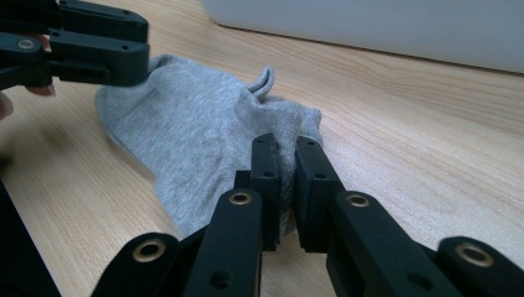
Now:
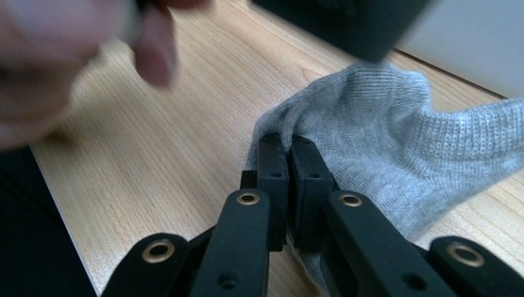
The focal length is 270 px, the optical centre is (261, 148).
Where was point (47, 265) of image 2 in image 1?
[0, 226]
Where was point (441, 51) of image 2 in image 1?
[262, 20]
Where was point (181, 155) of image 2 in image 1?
[87, 141]
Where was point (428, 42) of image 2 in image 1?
[251, 17]
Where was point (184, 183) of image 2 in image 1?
[87, 158]
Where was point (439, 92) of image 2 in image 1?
[269, 50]
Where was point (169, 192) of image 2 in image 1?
[77, 165]
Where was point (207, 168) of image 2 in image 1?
[102, 145]
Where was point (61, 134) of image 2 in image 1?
[11, 150]
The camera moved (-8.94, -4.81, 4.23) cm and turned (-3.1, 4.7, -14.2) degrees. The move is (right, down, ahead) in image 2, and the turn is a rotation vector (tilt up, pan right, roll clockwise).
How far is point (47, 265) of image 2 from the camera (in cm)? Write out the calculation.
Match in image 1: (0, 226)
Lens distortion: small
Without the rotation = (0, 226) rotated by (3.1, -4.7, 14.2) degrees = (-55, 143)
Shift in y = 143 − 265 = -122 px
Pixels from centre = 143 − 148 = -5 px
Depth = (focal length × move down − pixels from centre × move ahead) / shift = (270 × (-4.81) − (-5) × 4.23) / (-122) = (-1298.7 − (-21.15)) / (-122) = -1277.55 / (-122) = 10.5 cm
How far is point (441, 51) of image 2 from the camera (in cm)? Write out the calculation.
Match in image 1: (262, 20)
Lens distortion: small
Without the rotation = (262, 20) rotated by (3.1, -4.7, 14.2) degrees = (274, 4)
Shift in x = 274 − 441 = -167 px
Pixels from centre = 274 − 261 = 13 px
Depth = (focal length × move right − pixels from centre × move ahead) / shift = (270 × (-8.94) − 13 × 4.23) / (-167) = (-2413.8 − 54.99) / (-167) = -2468.79 / (-167) = 14.8 cm
